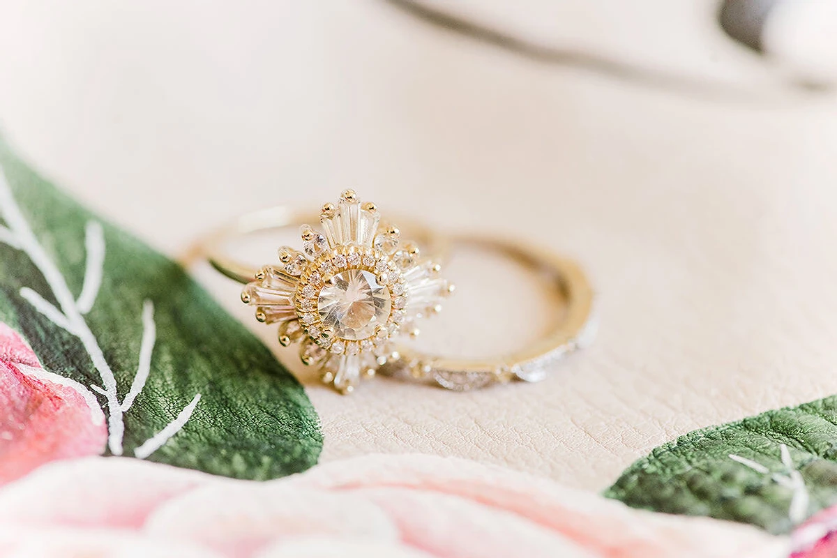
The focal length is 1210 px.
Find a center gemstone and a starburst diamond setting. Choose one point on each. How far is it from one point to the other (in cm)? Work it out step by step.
Center gemstone: at (354, 305), depth ≈ 10.3 cm
Starburst diamond setting: at (347, 292), depth ≈ 10.3 cm
Gap in the image plane ≈ 0.1 cm
Depth gap = 10.3 - 10.3 = 0.0 cm
Total distance = √(gap in the image plane² + depth gap²) = √(0.1² + 0.0²) = 0.1 cm
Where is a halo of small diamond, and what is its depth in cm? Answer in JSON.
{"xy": [342, 265], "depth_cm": 10.2}
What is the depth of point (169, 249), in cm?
12.2
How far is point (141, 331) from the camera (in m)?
0.106
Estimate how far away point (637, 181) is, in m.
0.135
